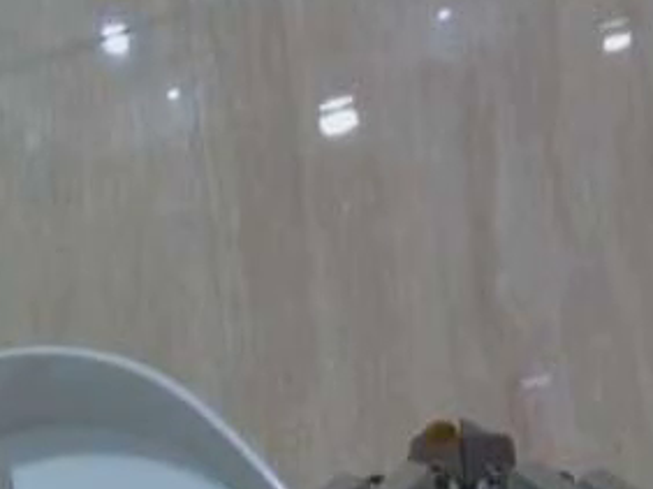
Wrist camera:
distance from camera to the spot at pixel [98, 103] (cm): 78
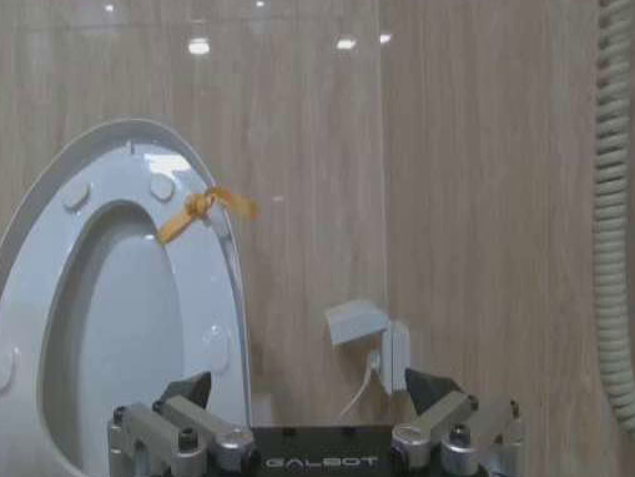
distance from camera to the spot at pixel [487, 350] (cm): 50
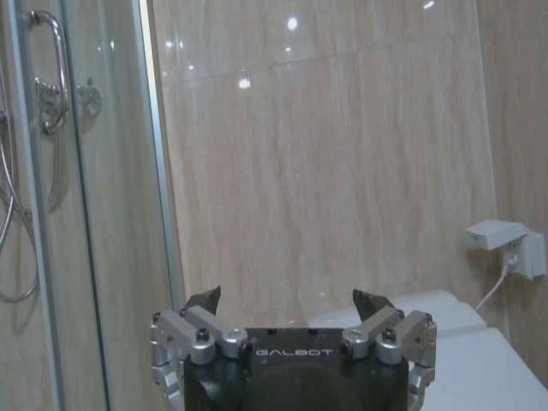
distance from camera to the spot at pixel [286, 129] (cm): 91
